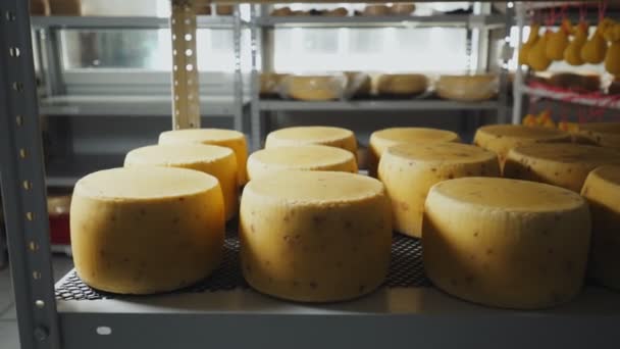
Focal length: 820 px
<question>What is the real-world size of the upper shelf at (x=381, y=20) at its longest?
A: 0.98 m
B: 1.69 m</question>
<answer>A</answer>
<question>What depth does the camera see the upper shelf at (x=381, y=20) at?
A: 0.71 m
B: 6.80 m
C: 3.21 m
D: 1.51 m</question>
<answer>C</answer>
